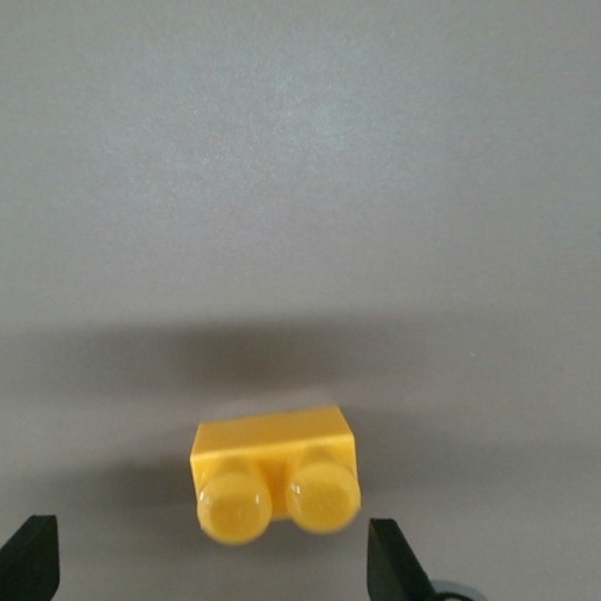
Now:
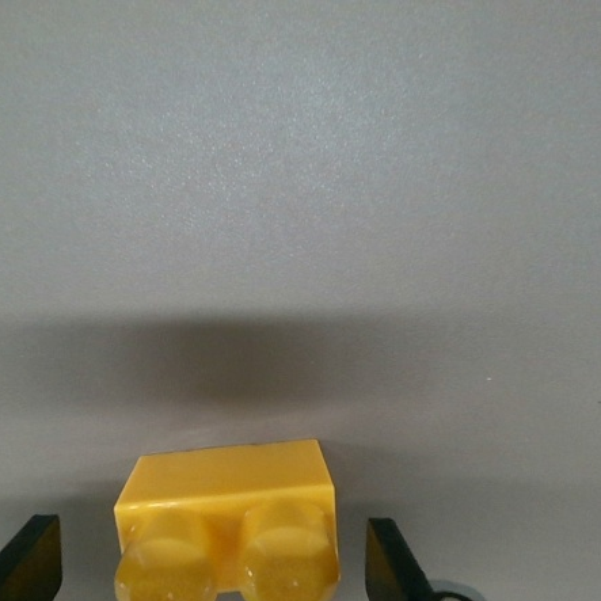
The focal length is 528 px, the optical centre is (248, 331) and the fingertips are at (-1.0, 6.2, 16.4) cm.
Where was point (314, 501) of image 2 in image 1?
[339, 448]
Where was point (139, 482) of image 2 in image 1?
[204, 439]
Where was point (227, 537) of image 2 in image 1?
[275, 477]
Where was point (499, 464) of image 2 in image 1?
[485, 422]
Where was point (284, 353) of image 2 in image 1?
[309, 340]
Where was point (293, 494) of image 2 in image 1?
[323, 443]
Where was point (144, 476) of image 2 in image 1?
[207, 435]
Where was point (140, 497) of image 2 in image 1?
[207, 449]
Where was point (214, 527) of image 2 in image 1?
[265, 468]
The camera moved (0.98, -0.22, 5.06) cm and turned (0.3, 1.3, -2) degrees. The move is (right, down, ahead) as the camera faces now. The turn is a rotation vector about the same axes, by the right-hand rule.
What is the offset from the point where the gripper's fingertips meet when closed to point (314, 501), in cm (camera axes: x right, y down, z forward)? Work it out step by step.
In image 1: (339, 448)
Lens distortion: small
With the camera's turn undone = (339, 448) rotated by (-0.3, -1.3, 2) degrees = (323, 453)
Shift in y = 453 - 501 = -48 px
Pixels from centre = 453 - 331 = 122 px
Depth = (focal length * move down - pixels from centre * move ahead) / shift = (528 * (-0.22) - 122 * 5.06) / (-48) = (-116.16 - 617.32) / (-48) = -733.48 / (-48) = 15.3 cm
Right of the camera = (x - centre x) * depth / focal length = (314 - 248) * 15.3 / 528 = 1.9 cm
Down from the camera = (y - centre y) * depth / focal length = (501 - 331) * 15.3 / 528 = 4.9 cm
Offset = (right, down, depth) - fingertips = (1.9, 4.9, 15.3) - (-1.0, 6.2, 16.4) = (2.9, -1.3, -1.1) cm
Between the fingers? maybe
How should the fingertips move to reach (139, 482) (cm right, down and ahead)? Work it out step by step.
In image 1: (204, 439)
Lens distortion: small
With the camera's turn undone = (204, 439) rotated by (-0.3, -1.3, 2) degrees = (188, 440)
Shift in x = 188 - 139 = 49 px
Pixels from centre = 188 - 248 = -60 px
Depth = (focal length * move right - pixels from centre * move ahead) / shift = (528 * 0.98 - (-60) * 5.06) / 49 = (517.44 - (-303.6)) / 49 = 821.04 / 49 = 16.8 cm
Right of the camera = (x - centre x) * depth / focal length = (139 - 248) * 16.8 / 528 = -3.5 cm
Down from the camera = (y - centre y) * depth / focal length = (482 - 331) * 16.8 / 528 = 4.8 cm
Offset = (right, down, depth) - fingertips = (-3.5, 4.8, 16.8) - (-1.0, 6.2, 16.4) = (-2.5, -1.4, 0.4) cm
Between the fingers? maybe
